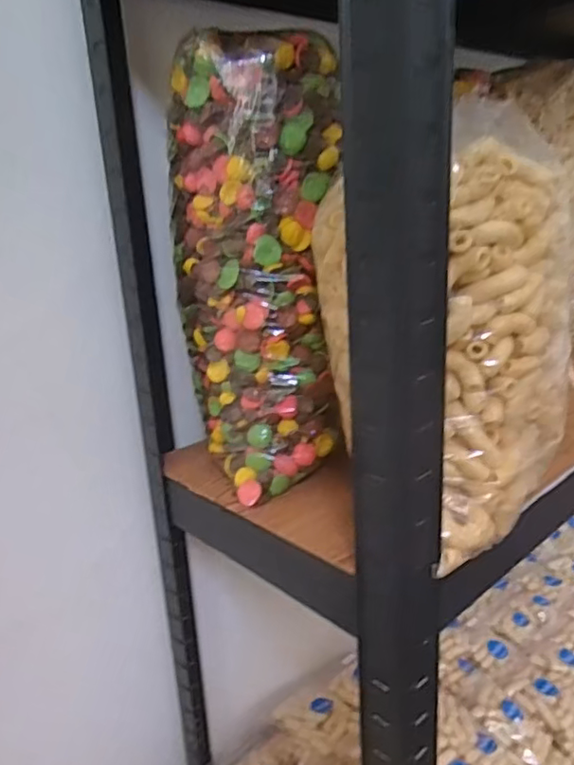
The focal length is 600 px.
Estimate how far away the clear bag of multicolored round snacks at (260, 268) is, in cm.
48.6
